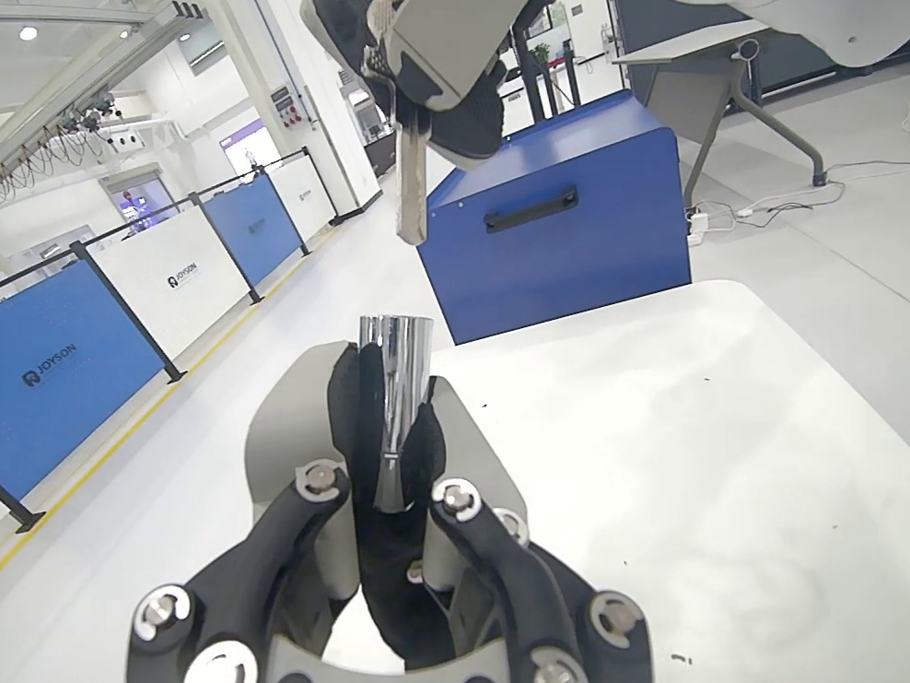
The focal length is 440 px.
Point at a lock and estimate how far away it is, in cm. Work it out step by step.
Pixel: (396, 382)
Edges: (383, 512), (397, 315)
Size in pixels = √((397 - 383)² + (512 - 315)²) = 197 px
True size ≈ 4.9 cm
Distance from the camera = focal length · true size / size in pixels = 440 · 4.9 / 197 = 10.9 cm
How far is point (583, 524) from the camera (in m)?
0.385
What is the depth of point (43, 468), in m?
2.609
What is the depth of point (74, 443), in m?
2.794
